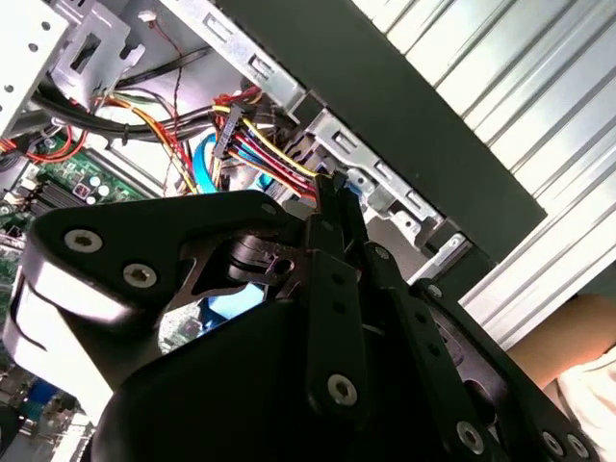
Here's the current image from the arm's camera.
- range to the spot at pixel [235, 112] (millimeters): 152
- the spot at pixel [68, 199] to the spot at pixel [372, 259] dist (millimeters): 293
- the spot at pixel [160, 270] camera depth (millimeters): 74
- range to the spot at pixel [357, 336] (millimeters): 78
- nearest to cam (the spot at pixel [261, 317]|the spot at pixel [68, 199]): spot at pixel [261, 317]
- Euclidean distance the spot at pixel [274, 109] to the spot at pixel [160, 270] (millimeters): 205
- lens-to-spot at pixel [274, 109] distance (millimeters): 258
